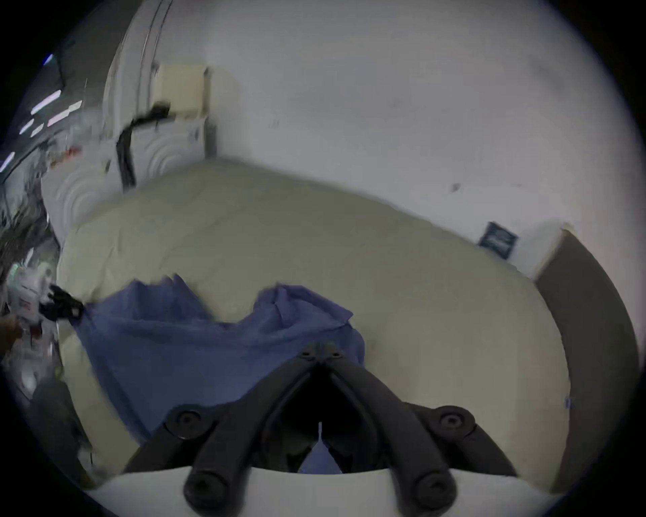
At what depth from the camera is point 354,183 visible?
86.9 centimetres

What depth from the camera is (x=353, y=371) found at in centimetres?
7.6

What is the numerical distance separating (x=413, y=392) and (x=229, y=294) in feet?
1.103

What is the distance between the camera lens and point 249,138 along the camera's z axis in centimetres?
100.6

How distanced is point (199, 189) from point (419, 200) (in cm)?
94.0

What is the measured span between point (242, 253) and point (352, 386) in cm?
38.2

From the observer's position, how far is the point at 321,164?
89.4cm

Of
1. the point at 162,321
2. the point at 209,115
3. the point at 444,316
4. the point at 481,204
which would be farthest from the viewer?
the point at 209,115

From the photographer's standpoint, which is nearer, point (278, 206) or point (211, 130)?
point (278, 206)

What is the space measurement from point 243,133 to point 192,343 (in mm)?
1272

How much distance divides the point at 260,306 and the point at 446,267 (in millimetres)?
499

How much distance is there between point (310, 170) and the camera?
0.942 metres

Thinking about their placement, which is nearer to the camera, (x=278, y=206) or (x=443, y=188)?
(x=278, y=206)

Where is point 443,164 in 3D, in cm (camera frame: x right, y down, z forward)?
(50.1, -39.2, 63.3)

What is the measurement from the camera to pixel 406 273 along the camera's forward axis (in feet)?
1.407

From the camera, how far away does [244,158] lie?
1.100 meters

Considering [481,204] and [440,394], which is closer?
[440,394]

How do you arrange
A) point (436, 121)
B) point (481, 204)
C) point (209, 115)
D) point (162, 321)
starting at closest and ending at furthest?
point (162, 321), point (436, 121), point (481, 204), point (209, 115)

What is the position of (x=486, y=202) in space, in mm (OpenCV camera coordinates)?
(703, -243, 602)

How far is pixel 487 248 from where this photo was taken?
0.676 metres

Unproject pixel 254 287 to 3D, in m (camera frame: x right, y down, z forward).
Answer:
(-0.123, 0.052, 0.327)

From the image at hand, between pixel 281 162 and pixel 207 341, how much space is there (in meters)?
1.030

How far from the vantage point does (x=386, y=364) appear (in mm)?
251
